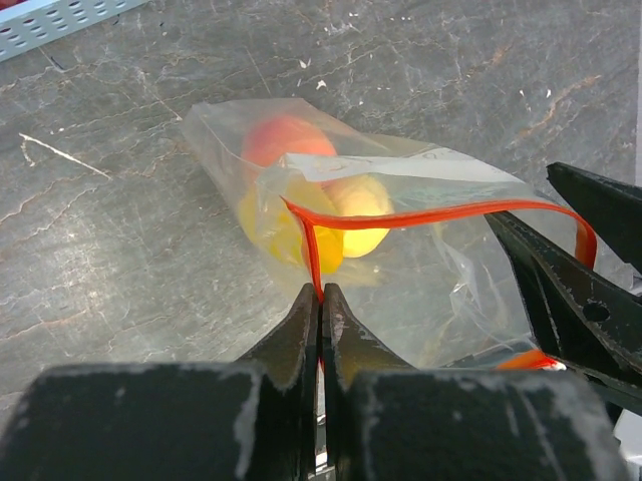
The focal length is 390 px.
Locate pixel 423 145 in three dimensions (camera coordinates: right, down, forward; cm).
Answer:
(10.8, -10.5, 43.6)

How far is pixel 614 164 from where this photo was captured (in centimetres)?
56.9

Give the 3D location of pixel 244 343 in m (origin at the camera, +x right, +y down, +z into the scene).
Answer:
(-0.083, 0.103, 0.391)

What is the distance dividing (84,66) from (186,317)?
226mm

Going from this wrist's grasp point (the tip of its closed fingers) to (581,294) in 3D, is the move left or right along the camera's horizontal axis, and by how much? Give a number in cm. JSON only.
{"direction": "right", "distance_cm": 10.2}

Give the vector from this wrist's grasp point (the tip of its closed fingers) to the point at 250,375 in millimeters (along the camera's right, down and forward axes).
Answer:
(-4, -7, -115)

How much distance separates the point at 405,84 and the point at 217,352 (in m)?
0.34

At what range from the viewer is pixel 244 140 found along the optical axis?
1.165 ft

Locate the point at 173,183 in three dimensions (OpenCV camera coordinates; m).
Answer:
(-0.136, -0.049, 0.344)

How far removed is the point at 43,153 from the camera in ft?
1.00

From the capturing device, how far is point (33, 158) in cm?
30.2

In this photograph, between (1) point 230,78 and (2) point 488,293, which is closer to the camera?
(1) point 230,78

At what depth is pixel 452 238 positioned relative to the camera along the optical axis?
1.553 feet

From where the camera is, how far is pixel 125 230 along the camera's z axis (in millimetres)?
335

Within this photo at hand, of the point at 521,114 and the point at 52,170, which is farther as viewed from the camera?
the point at 521,114

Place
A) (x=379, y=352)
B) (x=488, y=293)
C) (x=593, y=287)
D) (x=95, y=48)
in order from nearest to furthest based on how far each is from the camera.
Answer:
(x=379, y=352) < (x=593, y=287) < (x=95, y=48) < (x=488, y=293)

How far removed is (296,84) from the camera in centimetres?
37.2

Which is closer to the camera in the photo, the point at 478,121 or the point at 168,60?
the point at 168,60

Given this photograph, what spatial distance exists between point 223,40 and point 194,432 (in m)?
0.37

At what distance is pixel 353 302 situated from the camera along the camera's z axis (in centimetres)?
43.2

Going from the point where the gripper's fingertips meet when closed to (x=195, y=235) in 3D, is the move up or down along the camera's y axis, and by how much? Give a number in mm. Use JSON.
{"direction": "up", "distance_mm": 23}

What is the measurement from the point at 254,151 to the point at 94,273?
0.17 meters

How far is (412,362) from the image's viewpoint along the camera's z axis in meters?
0.48

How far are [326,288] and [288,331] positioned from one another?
0.04 meters

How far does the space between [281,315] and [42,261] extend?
21.2 centimetres

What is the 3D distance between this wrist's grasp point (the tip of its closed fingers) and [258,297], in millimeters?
252

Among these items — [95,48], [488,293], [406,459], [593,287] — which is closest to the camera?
[406,459]
